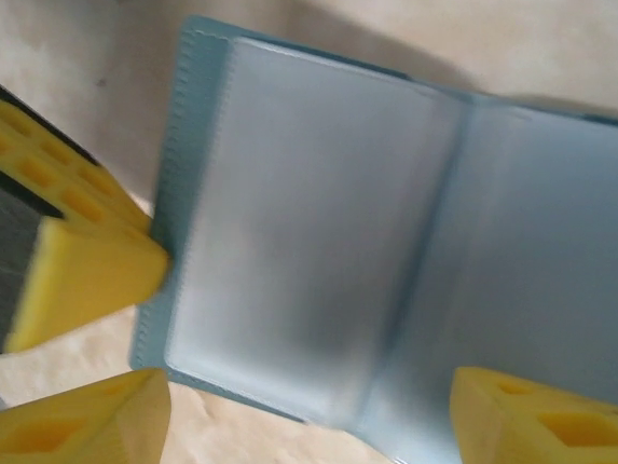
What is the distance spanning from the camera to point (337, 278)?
10.9 cm

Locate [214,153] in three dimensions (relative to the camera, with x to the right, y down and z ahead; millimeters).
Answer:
(-25, -20, 110)

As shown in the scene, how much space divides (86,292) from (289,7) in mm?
103

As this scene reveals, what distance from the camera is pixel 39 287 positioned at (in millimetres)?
90

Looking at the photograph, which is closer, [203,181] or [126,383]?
[126,383]

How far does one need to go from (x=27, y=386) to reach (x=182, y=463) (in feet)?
0.349

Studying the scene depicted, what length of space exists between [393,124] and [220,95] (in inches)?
1.72

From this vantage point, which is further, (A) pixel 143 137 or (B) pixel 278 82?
(A) pixel 143 137

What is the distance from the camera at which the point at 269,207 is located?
109mm

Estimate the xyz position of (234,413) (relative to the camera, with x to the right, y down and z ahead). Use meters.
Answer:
(-0.027, 0.065, 0.152)

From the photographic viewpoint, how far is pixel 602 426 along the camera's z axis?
0.068 meters

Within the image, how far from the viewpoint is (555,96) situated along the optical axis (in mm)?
101

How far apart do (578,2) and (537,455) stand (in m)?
0.098

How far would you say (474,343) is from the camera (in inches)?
4.03

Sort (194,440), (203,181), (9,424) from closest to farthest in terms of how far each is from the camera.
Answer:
(9,424), (203,181), (194,440)

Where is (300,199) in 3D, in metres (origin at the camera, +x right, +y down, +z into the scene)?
(-0.002, -0.008, 0.107)

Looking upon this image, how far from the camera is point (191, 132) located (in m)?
0.110

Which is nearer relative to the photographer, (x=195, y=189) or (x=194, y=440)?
(x=195, y=189)

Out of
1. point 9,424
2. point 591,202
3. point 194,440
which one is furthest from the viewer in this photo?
point 194,440

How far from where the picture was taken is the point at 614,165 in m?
0.089

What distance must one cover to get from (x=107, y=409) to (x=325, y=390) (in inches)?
2.33

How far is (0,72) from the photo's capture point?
210 millimetres

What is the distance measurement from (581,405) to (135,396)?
7.9 cm
